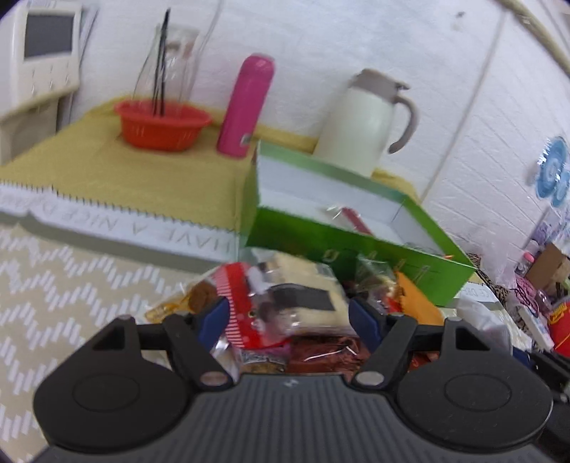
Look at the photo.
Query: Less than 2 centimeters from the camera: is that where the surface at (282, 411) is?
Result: No
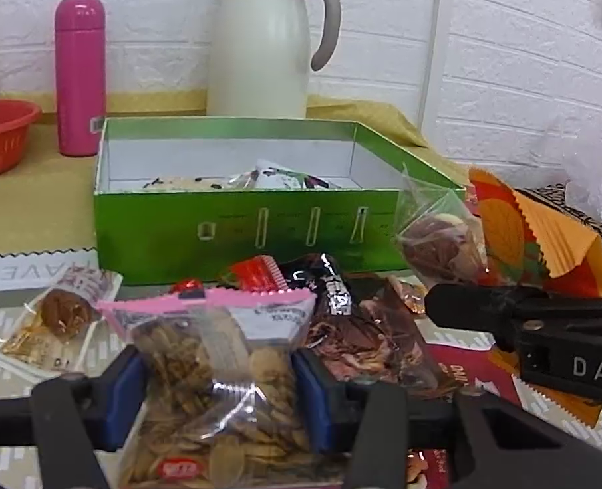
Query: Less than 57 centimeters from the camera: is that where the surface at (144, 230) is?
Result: Yes
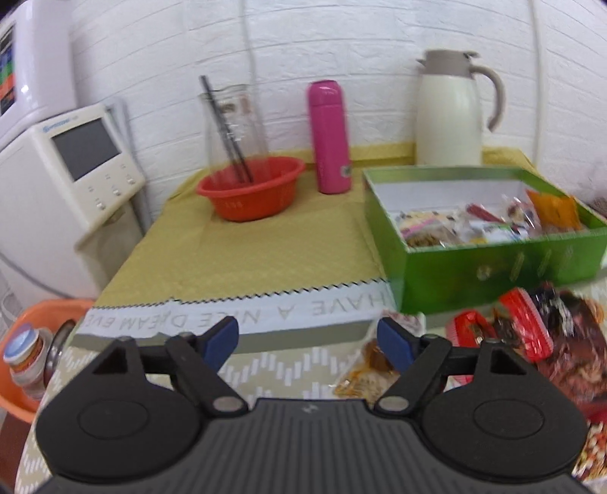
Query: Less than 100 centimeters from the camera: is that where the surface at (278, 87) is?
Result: Yes
